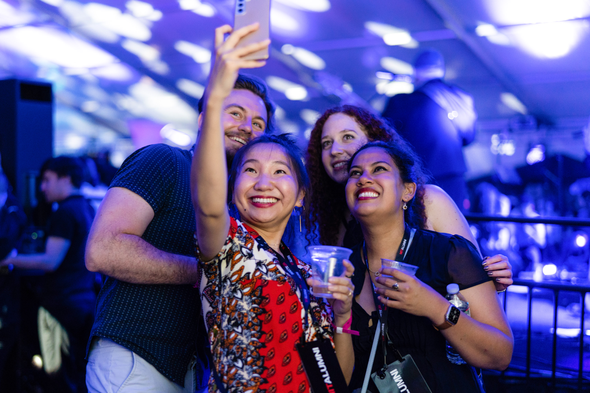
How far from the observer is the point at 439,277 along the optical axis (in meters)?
1.99

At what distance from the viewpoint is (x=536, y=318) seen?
19.3 ft

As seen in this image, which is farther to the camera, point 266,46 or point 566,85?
point 566,85

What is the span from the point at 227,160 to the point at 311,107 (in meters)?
10.4

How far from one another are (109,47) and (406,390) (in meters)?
11.4

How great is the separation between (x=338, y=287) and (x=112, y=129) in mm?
15918

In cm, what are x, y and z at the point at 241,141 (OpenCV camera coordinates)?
(-27, -28, 241)

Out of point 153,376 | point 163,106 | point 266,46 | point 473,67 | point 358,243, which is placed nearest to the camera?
point 266,46

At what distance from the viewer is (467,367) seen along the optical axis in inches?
77.8

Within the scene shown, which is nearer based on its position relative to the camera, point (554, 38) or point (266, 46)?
point (266, 46)

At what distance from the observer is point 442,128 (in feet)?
13.1

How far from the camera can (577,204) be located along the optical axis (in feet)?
31.7

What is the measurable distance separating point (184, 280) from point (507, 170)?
35.2 feet

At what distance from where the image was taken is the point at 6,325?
409 cm

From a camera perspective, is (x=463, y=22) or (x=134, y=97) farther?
(x=134, y=97)

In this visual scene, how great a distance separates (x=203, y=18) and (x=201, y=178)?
8391 mm

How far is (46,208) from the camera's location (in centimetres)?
548

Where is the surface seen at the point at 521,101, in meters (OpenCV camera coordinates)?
(4.89, -2.05, 10.42)

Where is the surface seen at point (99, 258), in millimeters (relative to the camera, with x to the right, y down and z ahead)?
(-726, 230, 1789)

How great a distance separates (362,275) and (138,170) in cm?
104

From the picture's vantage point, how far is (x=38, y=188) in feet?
18.6

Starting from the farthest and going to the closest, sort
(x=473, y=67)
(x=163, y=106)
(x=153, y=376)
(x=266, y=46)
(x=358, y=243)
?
1. (x=163, y=106)
2. (x=473, y=67)
3. (x=358, y=243)
4. (x=153, y=376)
5. (x=266, y=46)

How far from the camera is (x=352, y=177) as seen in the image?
222 cm
